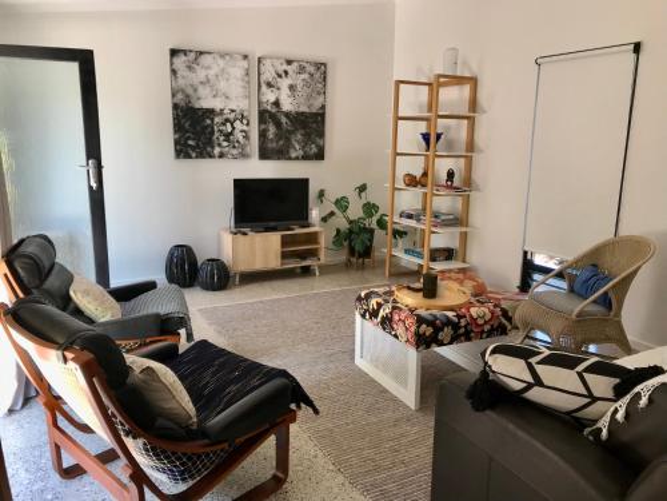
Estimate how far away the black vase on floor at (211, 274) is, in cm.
490.2
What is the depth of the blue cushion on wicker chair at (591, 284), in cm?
332.8
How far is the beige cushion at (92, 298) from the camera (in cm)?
277.2
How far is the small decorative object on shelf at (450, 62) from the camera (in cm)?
493.0
